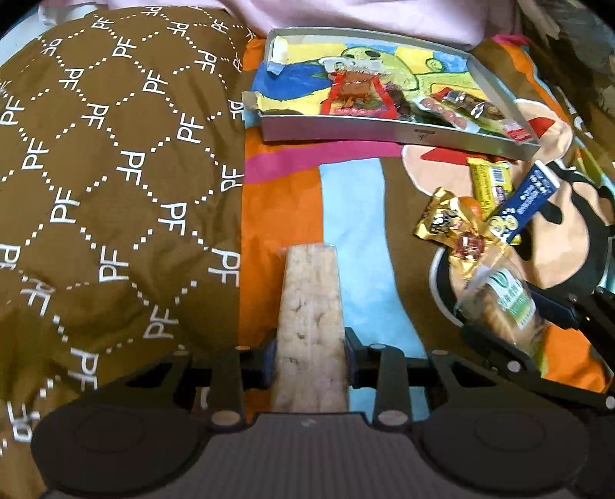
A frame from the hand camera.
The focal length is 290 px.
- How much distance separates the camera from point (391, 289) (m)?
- 0.236 metres
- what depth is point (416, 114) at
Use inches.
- 11.2 inches
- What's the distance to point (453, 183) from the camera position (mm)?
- 284 millimetres
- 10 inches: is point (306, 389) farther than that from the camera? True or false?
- false
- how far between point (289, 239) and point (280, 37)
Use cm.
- 35.2 centimetres
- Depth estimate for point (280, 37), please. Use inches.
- 13.3 inches
